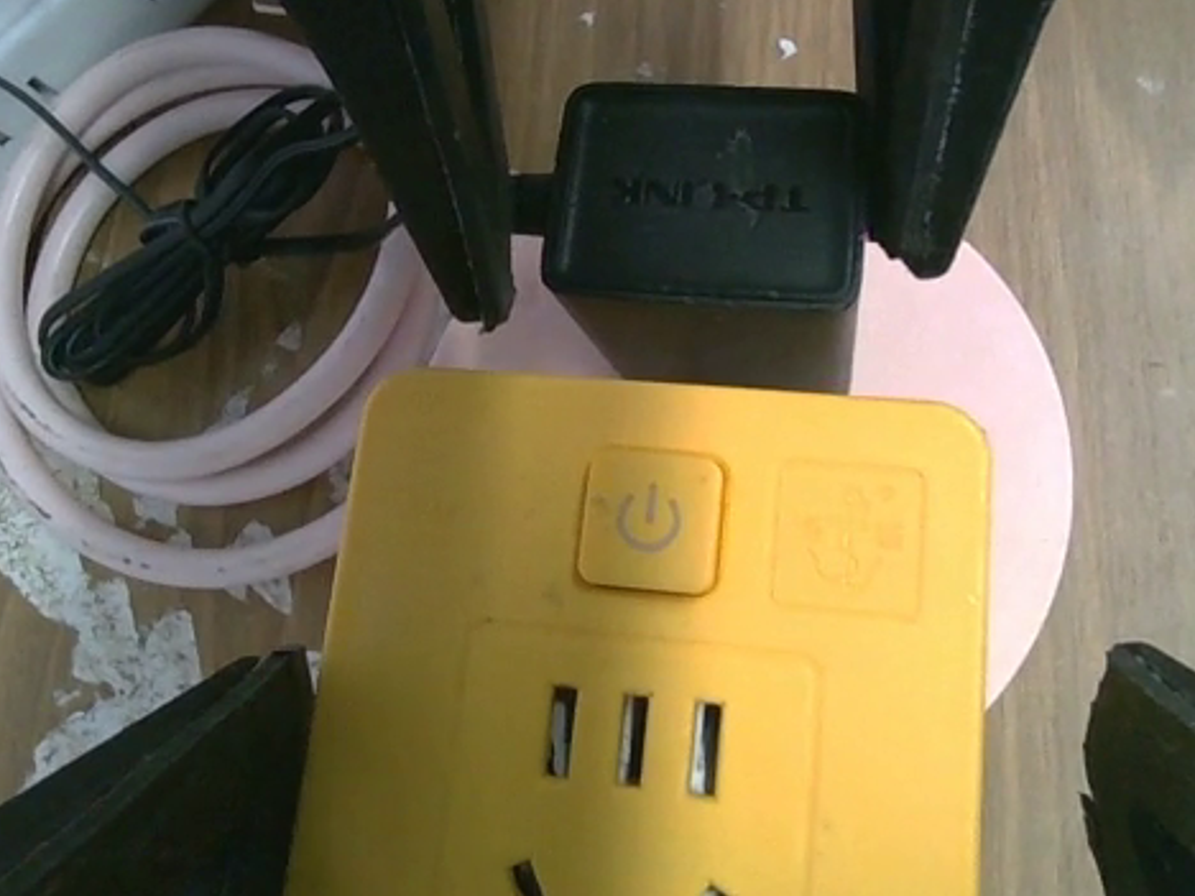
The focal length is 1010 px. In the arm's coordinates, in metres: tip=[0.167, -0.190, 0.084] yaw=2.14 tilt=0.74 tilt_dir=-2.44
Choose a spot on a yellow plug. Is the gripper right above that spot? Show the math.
Yellow plug: at (652, 677)
Spot straight below the gripper: (698, 714)
Gap right in the image ≈ -0.002 m
Gap up in the image ≈ 0.004 m
Image right, in the arm's axes = (cos(yaw), sin(yaw)) = (cos(2.14), sin(2.14)) = (-0.539, 0.842)
Image up, in the arm's axes = (-sin(yaw), cos(yaw)) = (-0.842, -0.539)
Move = gap right × image right + gap up × image up = -0.002 × (-0.539, 0.842) + 0.004 × (-0.842, -0.539) = (-0.002, -0.004) m
Goal = tip + move = (0.167, -0.190) + (-0.002, -0.004) = (0.165, -0.194) m
Distance to move = √((-0.002)² + (-0.004)²) = 0.004 m
Lined up (within 0.02 m)? 0.004 < 0.02, so yes
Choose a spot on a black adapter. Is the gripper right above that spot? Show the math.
Black adapter: at (703, 231)
Spot straight below the gripper: (698, 714)
Gap right in the image ≈ 0.002 m
Gap up in the image ≈ 0.049 m
Image right, in the arm's axes = (cos(yaw), sin(yaw)) = (cos(2.14), sin(2.14)) = (-0.539, 0.842)
Image up, in the arm's axes = (-sin(yaw), cos(yaw)) = (-0.842, -0.539)
Move = gap right × image right + gap up × image up = 0.002 × (-0.539, 0.842) + 0.049 × (-0.842, -0.539) = (-0.042, -0.025) m
Goal = tip + move = (0.167, -0.190) + (-0.042, -0.025) = (0.125, -0.215) m
Distance to move = √((-0.042)² + (-0.025)²) = 0.049 m
Lined up (within 0.02 m)? 0.049 ≥ 0.02, so no
